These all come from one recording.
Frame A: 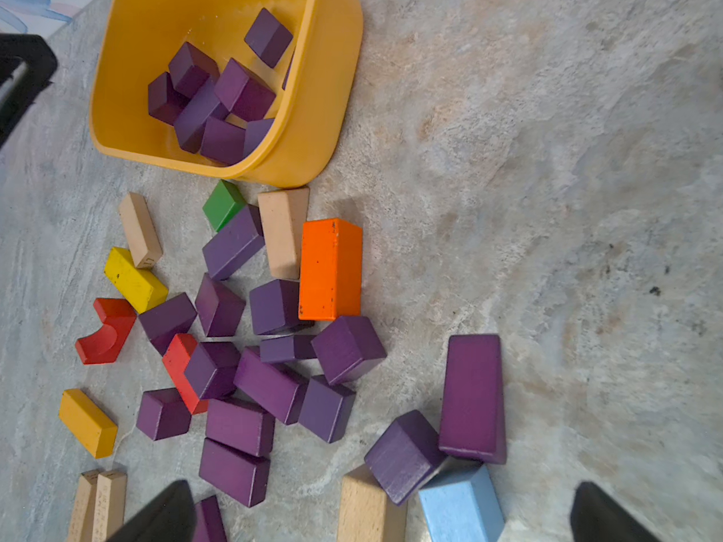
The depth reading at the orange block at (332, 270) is 255 mm.
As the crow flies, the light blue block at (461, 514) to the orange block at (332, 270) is 151 mm.
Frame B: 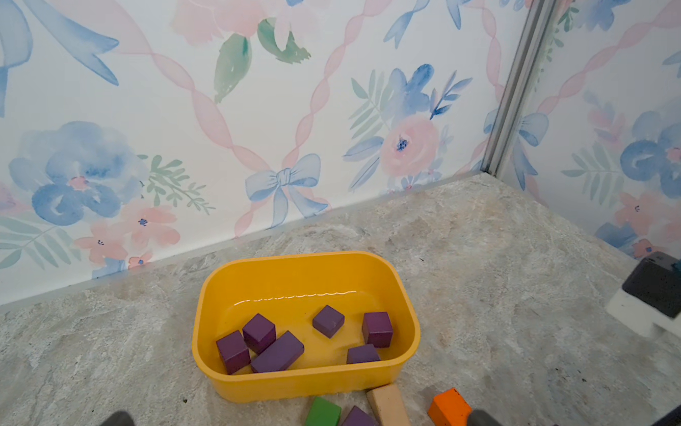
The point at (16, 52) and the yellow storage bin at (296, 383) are 450 mm apart.
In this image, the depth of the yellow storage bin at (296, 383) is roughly 334 mm.
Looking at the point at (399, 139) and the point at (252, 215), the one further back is the point at (399, 139).
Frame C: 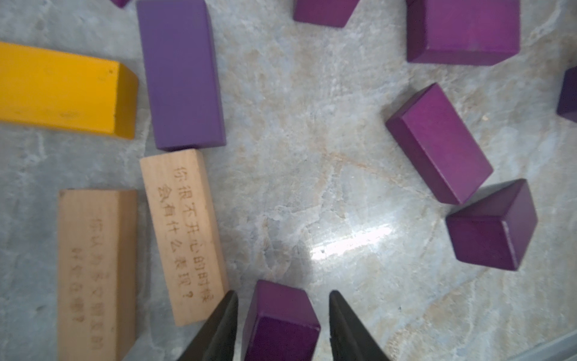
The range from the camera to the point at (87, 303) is 89 mm.
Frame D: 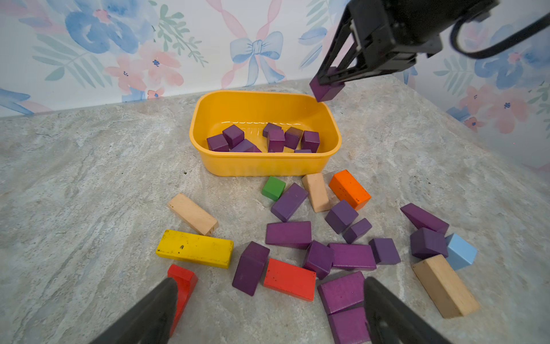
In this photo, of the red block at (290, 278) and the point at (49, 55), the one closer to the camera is the red block at (290, 278).
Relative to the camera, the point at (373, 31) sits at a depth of 163 mm.
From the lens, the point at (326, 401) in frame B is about 353 mm away.
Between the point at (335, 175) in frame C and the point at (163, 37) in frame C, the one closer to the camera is the point at (163, 37) in frame C.
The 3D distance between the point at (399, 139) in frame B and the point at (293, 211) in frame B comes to 247 mm.
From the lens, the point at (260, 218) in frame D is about 290 mm away.
